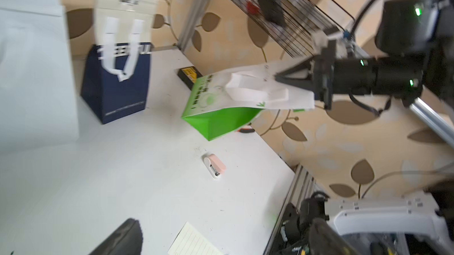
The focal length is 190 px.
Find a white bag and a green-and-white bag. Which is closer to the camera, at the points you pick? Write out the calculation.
White bag: pixel (13, 91), depth ≈ 30.2 cm
Green-and-white bag: pixel (230, 95), depth ≈ 36.9 cm
Comparison: 30.2 < 36.9
Answer: white bag
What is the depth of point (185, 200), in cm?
45.4
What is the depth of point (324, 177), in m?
0.763
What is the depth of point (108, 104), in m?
0.434
